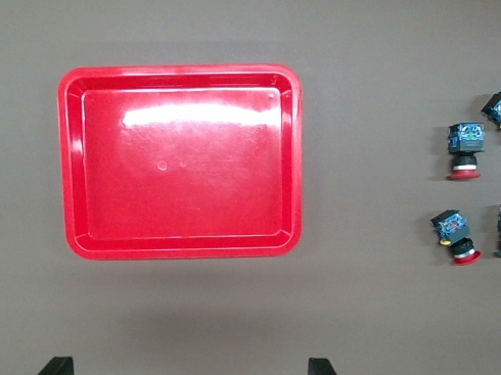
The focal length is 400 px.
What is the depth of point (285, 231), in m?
0.59
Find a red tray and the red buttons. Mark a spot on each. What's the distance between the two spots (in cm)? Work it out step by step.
Red tray: pixel (181, 162), depth: about 58.5 cm
Red buttons: pixel (454, 236), depth: about 58.5 cm
Gap across the image: about 42.0 cm
Depth gap = 58.5 - 58.5 = 0.0 cm
Total distance = sqrt(gap across the image^2 + depth gap^2) = sqrt(42.0^2 + 0.0^2) = 42.0 cm
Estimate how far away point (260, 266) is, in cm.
60.9
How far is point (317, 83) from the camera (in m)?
0.57
